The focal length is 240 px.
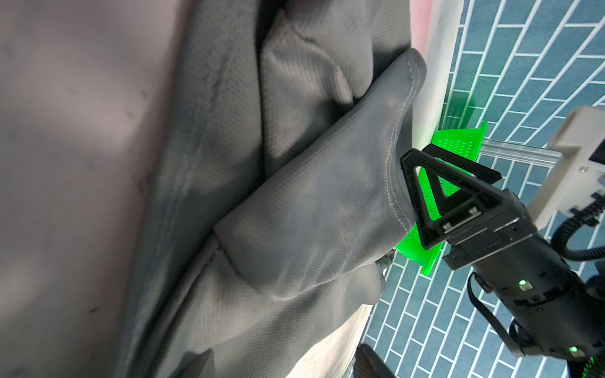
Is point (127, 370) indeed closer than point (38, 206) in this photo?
No

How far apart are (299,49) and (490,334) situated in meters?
0.925

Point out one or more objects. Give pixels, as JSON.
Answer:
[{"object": "cloth", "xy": [282, 222]}]

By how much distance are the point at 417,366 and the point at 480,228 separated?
80.2 cm

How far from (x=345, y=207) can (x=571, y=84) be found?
655 millimetres

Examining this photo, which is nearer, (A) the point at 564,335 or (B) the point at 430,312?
(A) the point at 564,335

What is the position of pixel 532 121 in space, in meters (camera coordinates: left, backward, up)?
(-0.559, -0.666, 0.150)

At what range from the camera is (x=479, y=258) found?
7.52 inches

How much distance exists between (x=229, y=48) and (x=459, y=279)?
2.972 ft

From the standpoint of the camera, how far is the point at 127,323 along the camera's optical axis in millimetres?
58

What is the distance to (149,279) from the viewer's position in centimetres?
6.0

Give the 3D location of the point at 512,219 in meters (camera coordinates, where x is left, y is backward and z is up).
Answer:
(-0.135, -0.169, -0.020)

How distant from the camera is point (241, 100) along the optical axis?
0.072 meters

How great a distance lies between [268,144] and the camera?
8.6 centimetres

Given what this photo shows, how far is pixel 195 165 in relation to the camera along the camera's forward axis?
2.57 inches

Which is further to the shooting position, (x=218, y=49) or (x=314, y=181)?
(x=314, y=181)

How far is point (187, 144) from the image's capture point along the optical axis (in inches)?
2.42

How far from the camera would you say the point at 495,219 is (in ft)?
0.563
